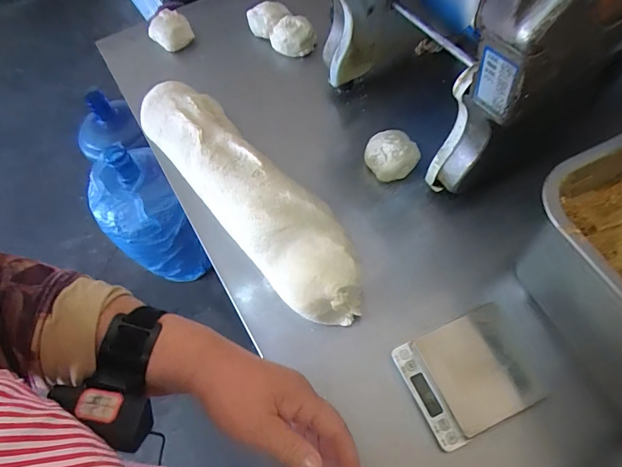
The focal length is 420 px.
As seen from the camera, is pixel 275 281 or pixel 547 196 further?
pixel 275 281

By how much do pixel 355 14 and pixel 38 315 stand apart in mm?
504

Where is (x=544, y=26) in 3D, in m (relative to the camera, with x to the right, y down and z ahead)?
(0.160, -0.142, 0.283)

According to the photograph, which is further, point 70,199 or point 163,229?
point 70,199

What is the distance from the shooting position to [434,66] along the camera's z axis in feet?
2.108

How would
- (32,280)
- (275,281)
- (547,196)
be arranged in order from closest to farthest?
(32,280) → (547,196) → (275,281)

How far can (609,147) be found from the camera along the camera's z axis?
37.9cm

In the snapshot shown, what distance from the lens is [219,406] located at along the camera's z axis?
29.7 centimetres

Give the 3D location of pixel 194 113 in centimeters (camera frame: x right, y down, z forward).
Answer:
(-15.4, -15.9, 55.0)

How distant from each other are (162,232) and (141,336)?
2.753 feet

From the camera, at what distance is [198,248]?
4.005ft

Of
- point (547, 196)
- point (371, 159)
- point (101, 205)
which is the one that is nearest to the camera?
point (547, 196)

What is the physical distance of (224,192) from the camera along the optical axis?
0.490 m

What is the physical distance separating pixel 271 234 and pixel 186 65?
0.495 meters

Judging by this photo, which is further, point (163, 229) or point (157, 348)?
point (163, 229)

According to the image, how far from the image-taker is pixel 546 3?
0.908 feet

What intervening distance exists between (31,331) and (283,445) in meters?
0.194

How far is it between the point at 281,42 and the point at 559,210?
0.534 meters

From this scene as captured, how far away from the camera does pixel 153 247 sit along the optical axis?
1.167 meters

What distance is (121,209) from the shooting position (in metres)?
1.048

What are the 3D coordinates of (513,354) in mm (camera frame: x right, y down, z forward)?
(206, 123, 423)

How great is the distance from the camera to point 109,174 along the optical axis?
1.047 metres

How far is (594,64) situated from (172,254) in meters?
1.098
